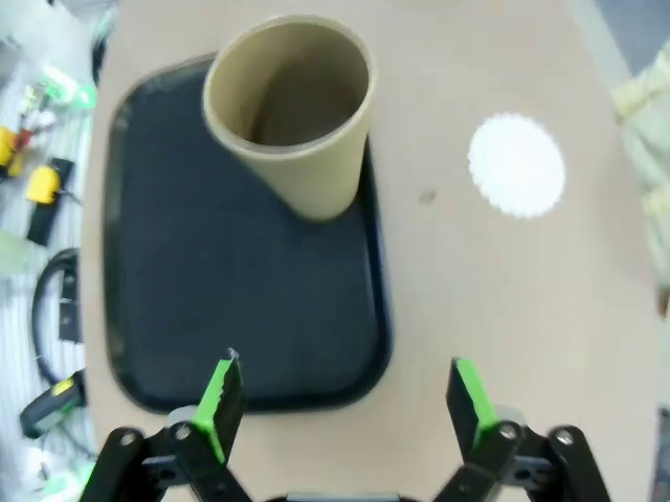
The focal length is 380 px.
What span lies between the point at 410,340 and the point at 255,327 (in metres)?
0.130

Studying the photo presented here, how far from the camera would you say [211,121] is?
0.557 feet

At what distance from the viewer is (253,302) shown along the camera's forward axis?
1.031ft

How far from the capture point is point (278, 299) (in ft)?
1.026

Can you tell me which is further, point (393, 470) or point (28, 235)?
point (28, 235)

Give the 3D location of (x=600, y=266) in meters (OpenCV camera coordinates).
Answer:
(0.250, 0.002, 0.300)

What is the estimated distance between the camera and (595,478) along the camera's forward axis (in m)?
0.070

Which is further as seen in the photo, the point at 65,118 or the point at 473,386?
the point at 65,118

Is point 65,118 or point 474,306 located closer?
point 474,306

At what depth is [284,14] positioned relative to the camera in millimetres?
355

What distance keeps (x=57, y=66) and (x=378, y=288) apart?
62.8 centimetres

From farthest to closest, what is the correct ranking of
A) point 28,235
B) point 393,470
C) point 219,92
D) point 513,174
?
point 28,235
point 513,174
point 393,470
point 219,92

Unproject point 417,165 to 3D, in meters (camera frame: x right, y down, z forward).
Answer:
(0.071, -0.087, 0.323)

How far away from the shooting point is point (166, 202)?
0.334m

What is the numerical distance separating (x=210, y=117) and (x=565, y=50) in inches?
15.68

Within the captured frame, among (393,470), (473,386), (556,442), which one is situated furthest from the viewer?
(393,470)

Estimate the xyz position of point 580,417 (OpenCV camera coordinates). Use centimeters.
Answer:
(22.8, 14.4, 28.4)

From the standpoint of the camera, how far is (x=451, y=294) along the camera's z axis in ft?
1.010

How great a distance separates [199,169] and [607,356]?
0.428 meters

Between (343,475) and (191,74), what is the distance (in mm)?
420

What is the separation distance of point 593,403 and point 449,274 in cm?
19.4

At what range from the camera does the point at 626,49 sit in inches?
47.53

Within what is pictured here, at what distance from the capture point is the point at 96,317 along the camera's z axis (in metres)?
0.327
